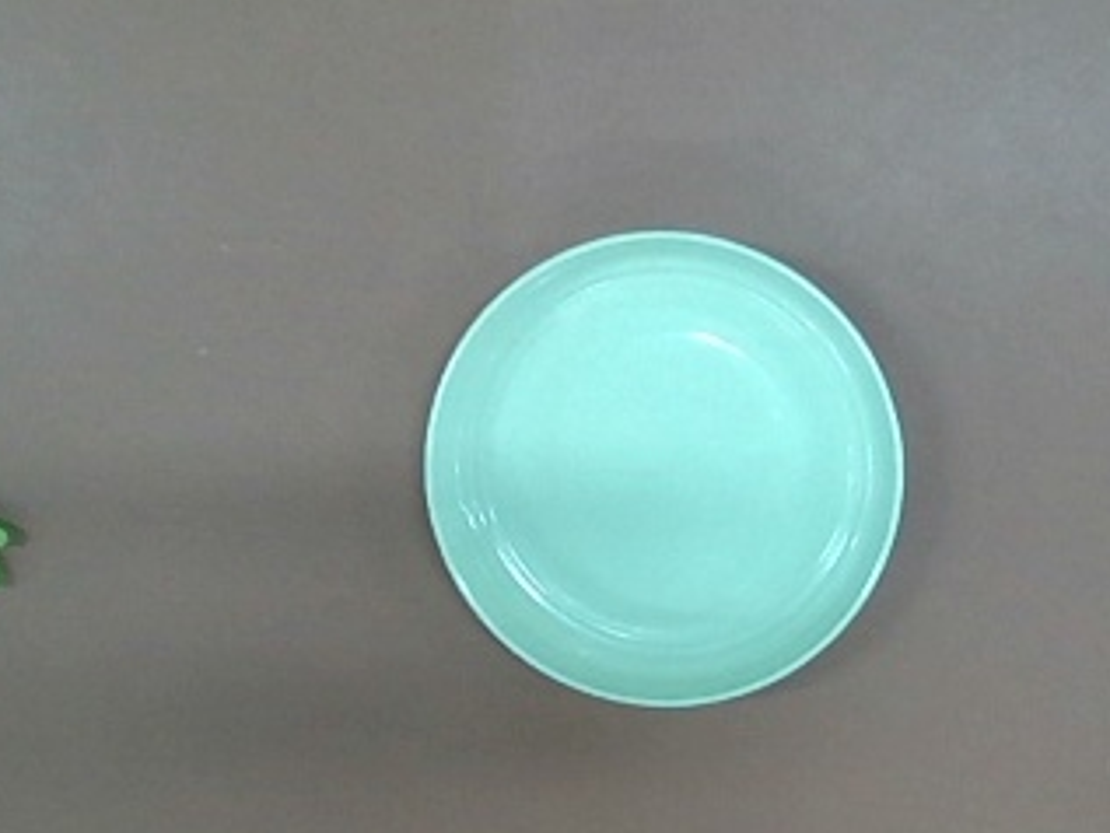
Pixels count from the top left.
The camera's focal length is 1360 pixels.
Set the gripper width for the green plate: how wide is it? I need it in inches. Number only.
7.8
Can you tell how far the green plate is from the camera? I need it in inches. Number only.
22.8
